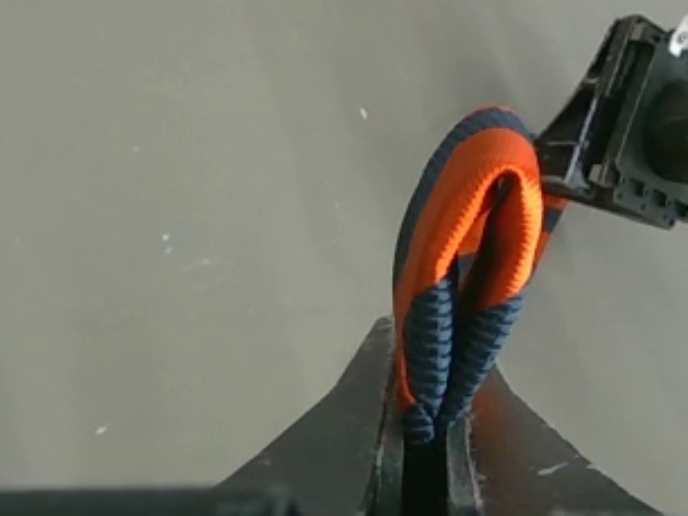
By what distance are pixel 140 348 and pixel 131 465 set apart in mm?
49

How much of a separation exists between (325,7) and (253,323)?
219 mm

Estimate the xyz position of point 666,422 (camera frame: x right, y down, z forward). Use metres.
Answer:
(0.201, 0.103, 0.536)

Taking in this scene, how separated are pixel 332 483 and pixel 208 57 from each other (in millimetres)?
407

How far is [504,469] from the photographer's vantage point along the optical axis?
0.084 metres

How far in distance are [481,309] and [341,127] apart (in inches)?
15.81

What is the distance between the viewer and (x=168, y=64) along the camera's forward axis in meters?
0.445

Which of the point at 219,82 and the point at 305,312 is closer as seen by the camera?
the point at 305,312

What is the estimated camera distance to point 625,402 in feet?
1.718

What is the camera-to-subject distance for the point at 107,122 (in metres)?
0.412

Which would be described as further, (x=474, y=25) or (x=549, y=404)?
(x=474, y=25)

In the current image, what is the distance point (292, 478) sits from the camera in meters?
0.083

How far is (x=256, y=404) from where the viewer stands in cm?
39.2

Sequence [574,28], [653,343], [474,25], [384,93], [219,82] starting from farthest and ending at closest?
1. [574,28]
2. [474,25]
3. [653,343]
4. [384,93]
5. [219,82]

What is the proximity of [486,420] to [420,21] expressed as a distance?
0.507 meters

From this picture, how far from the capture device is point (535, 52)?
631 mm

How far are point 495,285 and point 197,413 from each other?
0.968ft

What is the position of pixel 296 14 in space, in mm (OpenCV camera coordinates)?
(-27, -142, 512)

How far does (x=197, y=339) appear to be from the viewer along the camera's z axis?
1.282 feet

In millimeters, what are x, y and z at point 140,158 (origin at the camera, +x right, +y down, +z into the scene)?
(-93, -46, 414)

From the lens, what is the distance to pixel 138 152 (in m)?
0.415

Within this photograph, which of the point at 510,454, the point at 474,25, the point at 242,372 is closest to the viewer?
the point at 510,454

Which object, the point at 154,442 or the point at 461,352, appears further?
the point at 154,442
